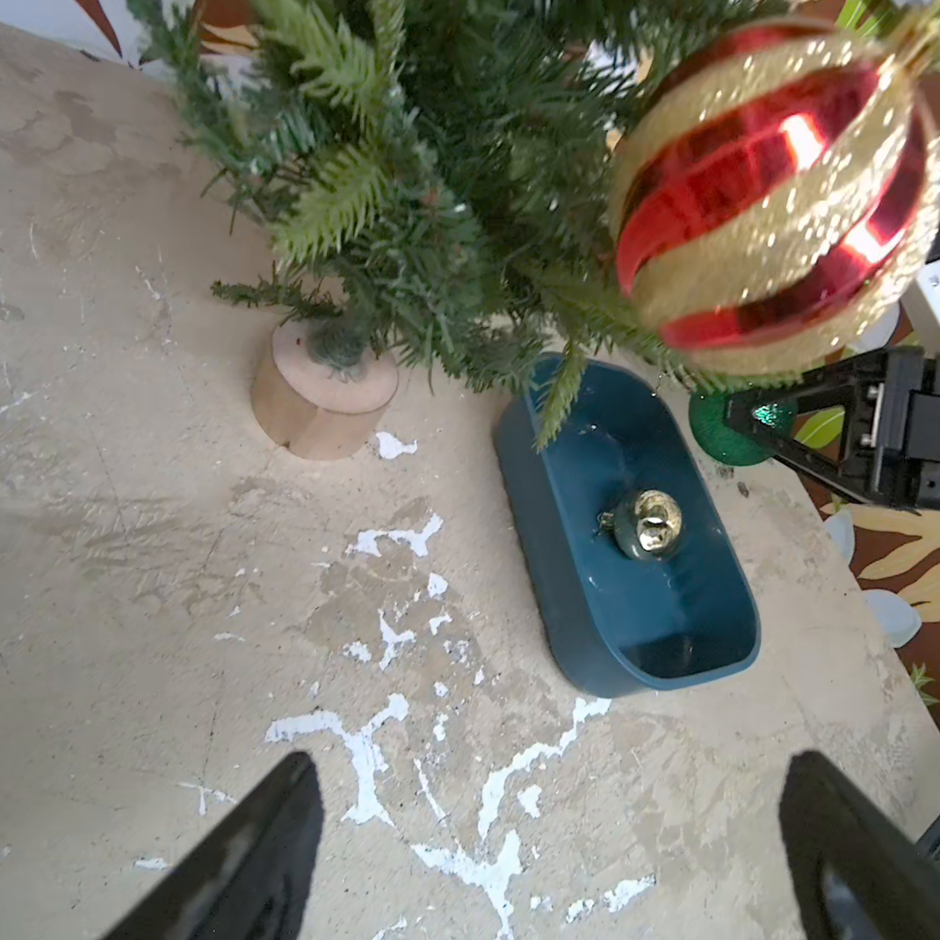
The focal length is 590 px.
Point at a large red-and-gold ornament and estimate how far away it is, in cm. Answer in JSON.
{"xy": [778, 165], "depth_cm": 11.8}
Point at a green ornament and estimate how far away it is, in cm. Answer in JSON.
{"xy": [719, 440], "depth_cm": 32.6}
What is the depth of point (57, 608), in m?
0.26
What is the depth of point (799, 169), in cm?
11.7
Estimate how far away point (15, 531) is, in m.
0.27
